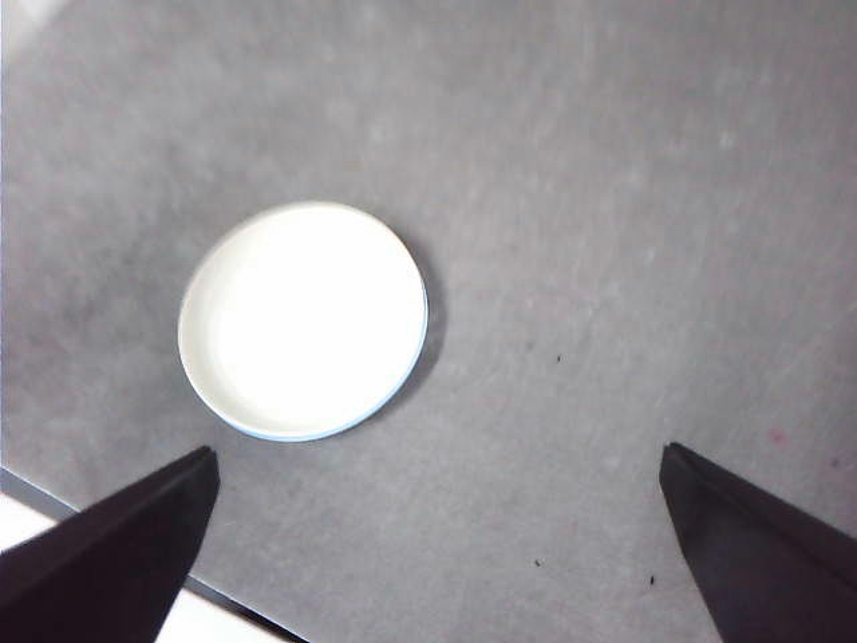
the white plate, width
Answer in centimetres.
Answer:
~20.2 centimeters
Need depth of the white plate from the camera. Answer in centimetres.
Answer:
~51.0 centimeters
